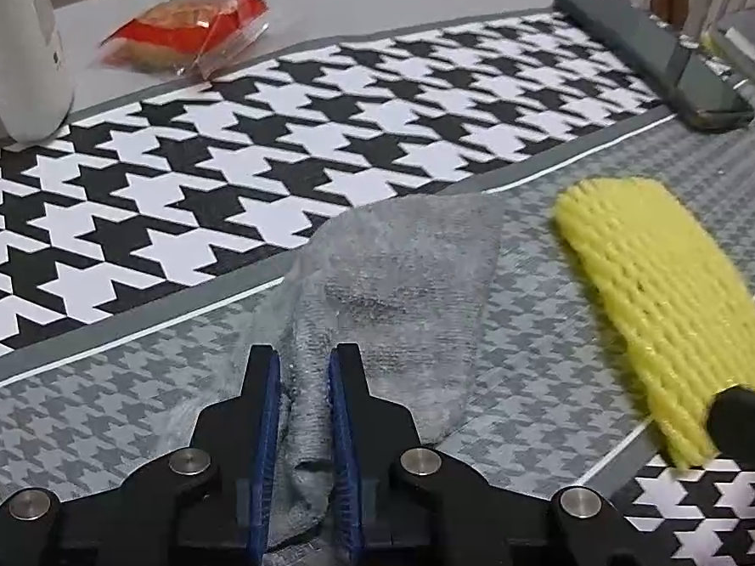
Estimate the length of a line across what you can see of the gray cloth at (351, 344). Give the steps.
True span ≈ 6.1 cm
Edges: (281, 283), (451, 430)
Apparent span = √((451 - 281)² + (430 - 283)²) = 225 px
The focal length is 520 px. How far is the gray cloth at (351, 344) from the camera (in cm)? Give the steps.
Distance from the camera = focal length × true span / apparent span = 520 × 6.1 / 225 = 14.1 cm
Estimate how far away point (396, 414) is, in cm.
9.3
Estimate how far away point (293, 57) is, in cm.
26.3
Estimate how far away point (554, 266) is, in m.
0.172
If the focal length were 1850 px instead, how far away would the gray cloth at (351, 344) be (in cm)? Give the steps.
Distance from the camera = focal length × true span / apparent span = 1850 × 6.1 / 225 = 50.2 cm
